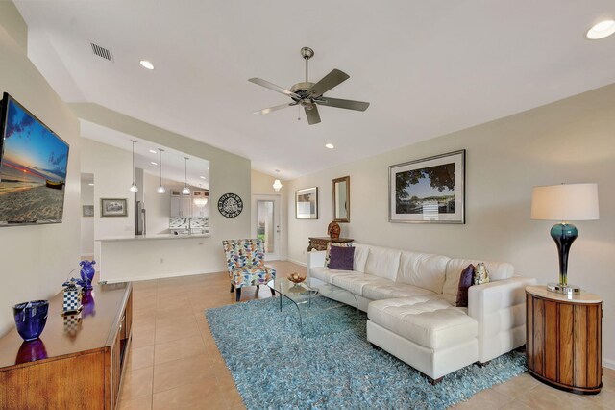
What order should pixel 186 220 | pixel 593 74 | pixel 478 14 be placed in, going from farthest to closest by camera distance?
pixel 186 220, pixel 593 74, pixel 478 14

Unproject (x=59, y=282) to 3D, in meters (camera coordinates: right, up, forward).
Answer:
(-2.53, -0.79, 2.75)

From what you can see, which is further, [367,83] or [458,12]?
[367,83]

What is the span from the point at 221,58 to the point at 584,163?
12.2 ft

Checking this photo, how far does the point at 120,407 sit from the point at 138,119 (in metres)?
5.10

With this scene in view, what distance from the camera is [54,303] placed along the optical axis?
7.70ft

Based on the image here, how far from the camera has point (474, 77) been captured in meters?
2.56

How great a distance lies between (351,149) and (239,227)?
3347 mm

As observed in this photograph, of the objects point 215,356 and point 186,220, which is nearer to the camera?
point 215,356

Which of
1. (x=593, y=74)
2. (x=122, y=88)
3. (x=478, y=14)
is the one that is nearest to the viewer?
(x=478, y=14)

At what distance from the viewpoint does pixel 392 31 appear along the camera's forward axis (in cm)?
216

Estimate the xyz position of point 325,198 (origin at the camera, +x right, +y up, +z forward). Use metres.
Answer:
(0.43, 0.15, 6.50)

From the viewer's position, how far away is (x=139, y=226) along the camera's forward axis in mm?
8039

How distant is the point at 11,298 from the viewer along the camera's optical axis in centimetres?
188

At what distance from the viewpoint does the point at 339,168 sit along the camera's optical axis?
19.6 feet

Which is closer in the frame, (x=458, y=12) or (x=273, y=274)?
(x=458, y=12)

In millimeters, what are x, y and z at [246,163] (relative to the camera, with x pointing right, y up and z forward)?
(-1521, 1042, 6738)

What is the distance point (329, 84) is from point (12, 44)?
7.26ft

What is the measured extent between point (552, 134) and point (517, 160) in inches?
14.8

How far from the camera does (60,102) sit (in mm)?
2730

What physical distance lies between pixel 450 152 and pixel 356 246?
2119mm

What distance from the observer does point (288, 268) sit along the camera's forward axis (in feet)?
23.0

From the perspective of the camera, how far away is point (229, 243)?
5211 millimetres
